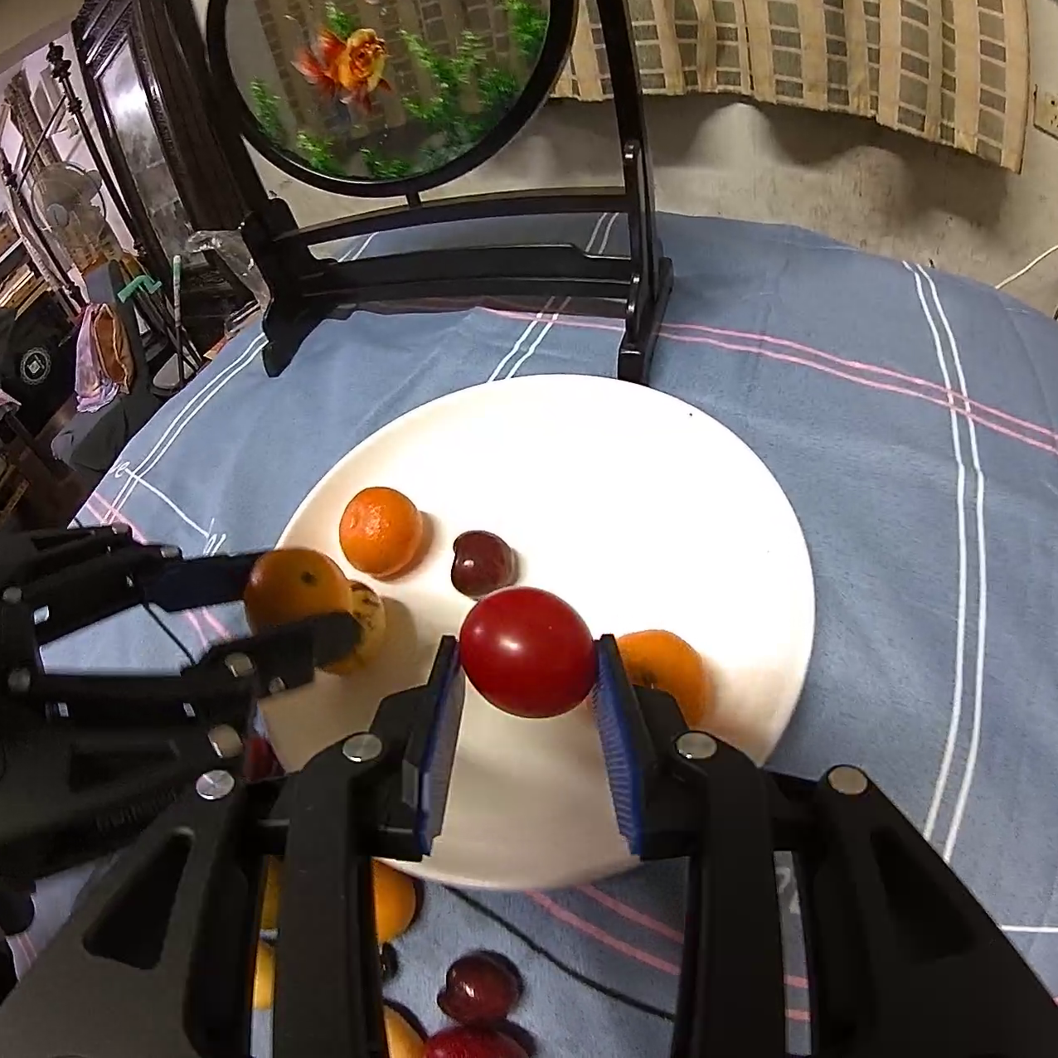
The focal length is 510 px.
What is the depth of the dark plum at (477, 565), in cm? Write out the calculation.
Actual span ≈ 3.0 cm
Opposite edges: (452, 565), (517, 565)
Apparent span = 517 - 452 = 65 px
Depth = focal length * actual span / apparent span = 510 * 3.0 / 65 = 23.5 cm
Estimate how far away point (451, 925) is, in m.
0.156
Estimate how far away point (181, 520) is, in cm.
32.7
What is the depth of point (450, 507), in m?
0.273
